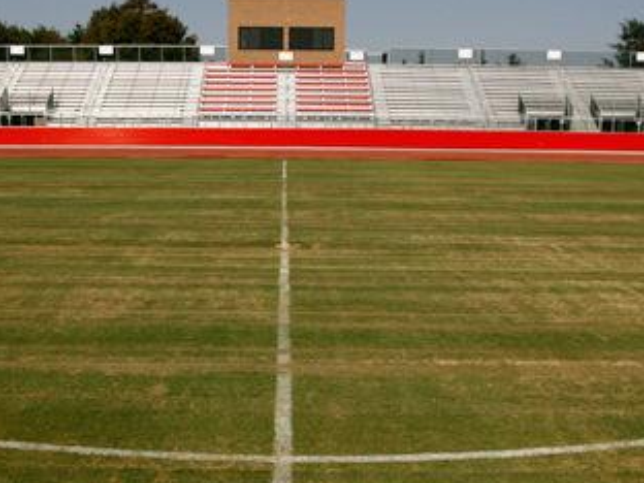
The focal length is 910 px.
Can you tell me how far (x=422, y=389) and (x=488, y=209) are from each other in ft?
43.8

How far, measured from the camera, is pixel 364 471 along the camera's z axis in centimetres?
624

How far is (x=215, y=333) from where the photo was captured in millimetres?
9783

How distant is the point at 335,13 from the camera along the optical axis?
61349 mm

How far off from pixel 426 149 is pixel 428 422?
4142 centimetres

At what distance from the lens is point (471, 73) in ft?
204

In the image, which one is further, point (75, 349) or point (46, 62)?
point (46, 62)

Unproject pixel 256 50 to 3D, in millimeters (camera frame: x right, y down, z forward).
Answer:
(-4358, -12549, 61224)

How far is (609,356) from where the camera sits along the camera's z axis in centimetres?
922

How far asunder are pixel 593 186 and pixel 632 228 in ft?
30.3

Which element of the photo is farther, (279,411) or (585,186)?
(585,186)

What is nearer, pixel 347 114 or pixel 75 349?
pixel 75 349

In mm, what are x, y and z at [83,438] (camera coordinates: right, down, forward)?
(-1799, 1487, 6712)

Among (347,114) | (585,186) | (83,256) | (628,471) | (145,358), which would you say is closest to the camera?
(628,471)

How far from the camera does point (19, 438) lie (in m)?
6.70

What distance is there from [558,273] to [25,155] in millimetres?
30797

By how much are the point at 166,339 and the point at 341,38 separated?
5395 cm

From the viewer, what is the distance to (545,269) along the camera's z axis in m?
13.7

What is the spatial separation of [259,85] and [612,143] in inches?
874

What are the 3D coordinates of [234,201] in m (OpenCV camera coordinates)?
(-2.08, -0.93, 21.53)

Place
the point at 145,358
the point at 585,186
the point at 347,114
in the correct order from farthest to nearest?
the point at 347,114
the point at 585,186
the point at 145,358

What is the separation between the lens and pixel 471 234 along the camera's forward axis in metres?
17.1

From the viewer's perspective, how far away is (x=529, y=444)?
6817mm
